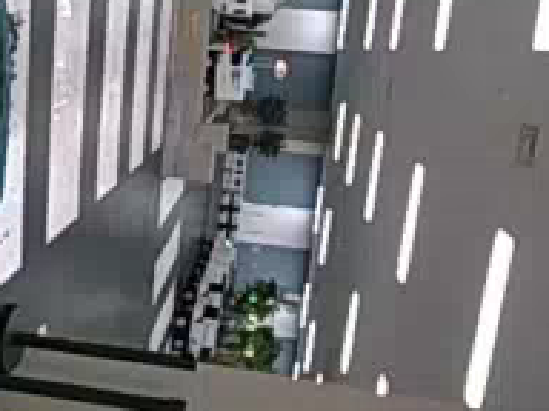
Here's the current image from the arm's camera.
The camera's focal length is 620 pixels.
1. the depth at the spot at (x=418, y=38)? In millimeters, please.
7094
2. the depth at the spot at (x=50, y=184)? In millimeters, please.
3075
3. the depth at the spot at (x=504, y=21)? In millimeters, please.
4622
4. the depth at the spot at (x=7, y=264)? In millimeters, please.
2641
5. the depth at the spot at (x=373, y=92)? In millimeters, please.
9588
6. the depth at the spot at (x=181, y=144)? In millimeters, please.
6812
